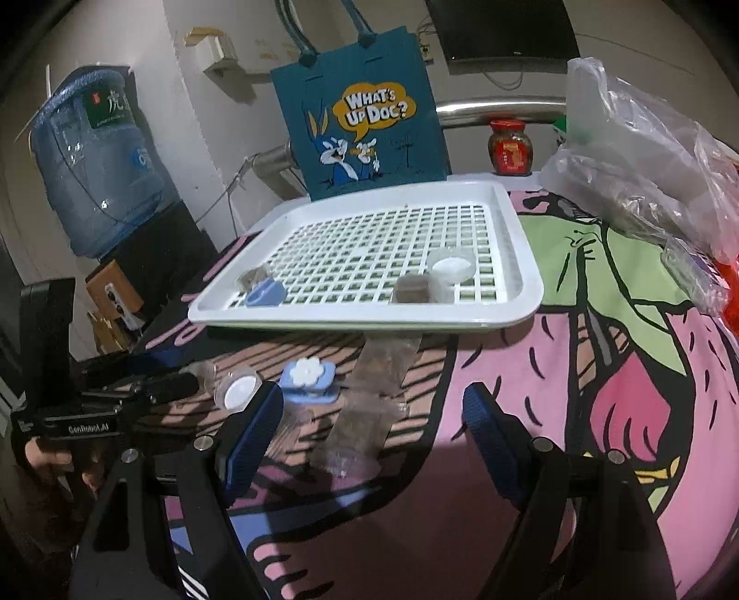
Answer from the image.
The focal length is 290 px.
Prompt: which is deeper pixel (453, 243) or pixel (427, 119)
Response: pixel (427, 119)

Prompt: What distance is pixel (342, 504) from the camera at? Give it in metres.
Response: 0.121

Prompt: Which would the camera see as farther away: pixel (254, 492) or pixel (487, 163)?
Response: pixel (487, 163)

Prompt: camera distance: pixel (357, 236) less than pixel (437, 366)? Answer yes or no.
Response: No.

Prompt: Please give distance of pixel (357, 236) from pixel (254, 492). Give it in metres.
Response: 0.280

